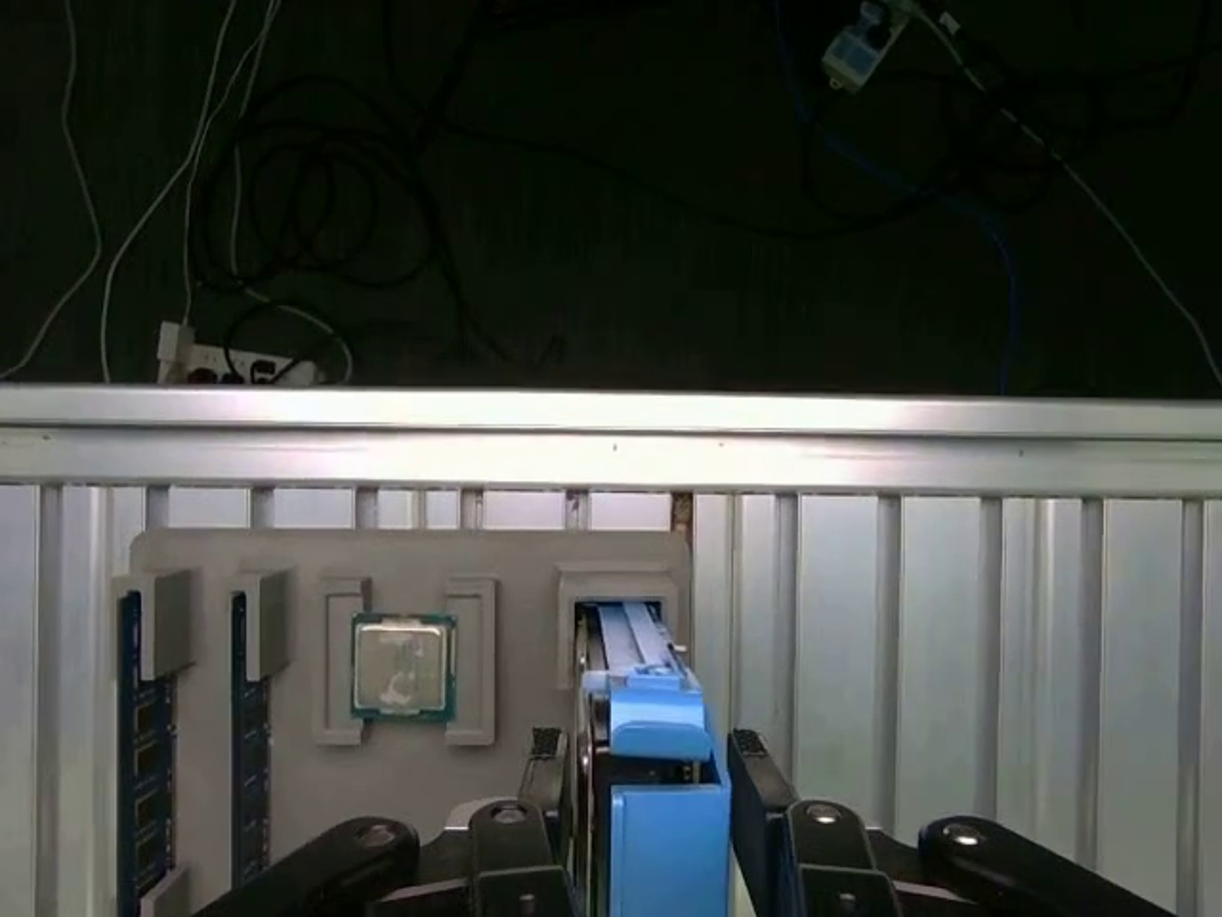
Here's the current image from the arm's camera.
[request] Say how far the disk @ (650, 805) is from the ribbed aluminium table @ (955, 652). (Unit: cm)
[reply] The distance is about 20.6 cm.
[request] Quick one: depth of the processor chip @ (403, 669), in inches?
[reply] 10.4 in.
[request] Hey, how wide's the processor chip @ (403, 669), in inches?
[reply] About 1.4 in across.
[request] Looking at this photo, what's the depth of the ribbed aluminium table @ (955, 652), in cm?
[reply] About 28.9 cm.
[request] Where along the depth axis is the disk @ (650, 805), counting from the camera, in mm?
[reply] Estimated at 127 mm.
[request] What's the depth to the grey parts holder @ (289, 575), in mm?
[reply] Depth: 274 mm.
